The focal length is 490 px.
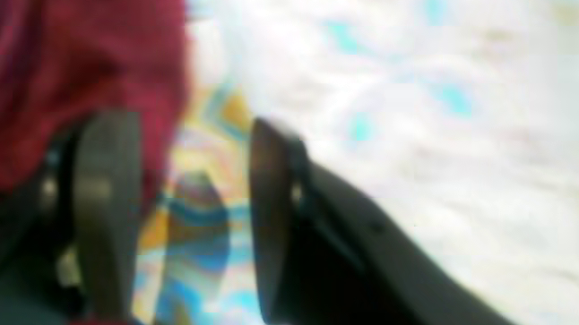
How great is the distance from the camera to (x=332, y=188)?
0.091 m

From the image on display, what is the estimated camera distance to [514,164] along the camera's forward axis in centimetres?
17.3

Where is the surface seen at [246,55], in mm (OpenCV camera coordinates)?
(-15, -37, 170)

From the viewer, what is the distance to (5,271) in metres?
0.063

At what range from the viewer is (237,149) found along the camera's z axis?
168mm

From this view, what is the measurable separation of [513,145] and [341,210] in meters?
0.109

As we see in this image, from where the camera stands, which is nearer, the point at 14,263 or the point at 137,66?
the point at 14,263

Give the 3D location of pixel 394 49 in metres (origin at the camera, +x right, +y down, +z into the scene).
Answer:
(0.033, -0.037, 0.173)

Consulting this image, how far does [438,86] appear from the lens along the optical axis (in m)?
0.173

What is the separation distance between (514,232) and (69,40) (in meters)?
0.155

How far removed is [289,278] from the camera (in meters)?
0.093

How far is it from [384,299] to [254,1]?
128mm

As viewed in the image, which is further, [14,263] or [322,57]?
[322,57]

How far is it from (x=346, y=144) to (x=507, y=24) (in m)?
0.063

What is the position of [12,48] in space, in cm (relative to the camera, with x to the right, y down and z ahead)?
(-9.1, -3.8, 14.8)

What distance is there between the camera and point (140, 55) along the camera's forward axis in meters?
0.153

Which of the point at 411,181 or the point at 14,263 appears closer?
the point at 14,263

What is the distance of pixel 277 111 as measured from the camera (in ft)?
0.555

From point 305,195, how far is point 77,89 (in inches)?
3.92

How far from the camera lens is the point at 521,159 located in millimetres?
174

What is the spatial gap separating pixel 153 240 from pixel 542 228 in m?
0.125
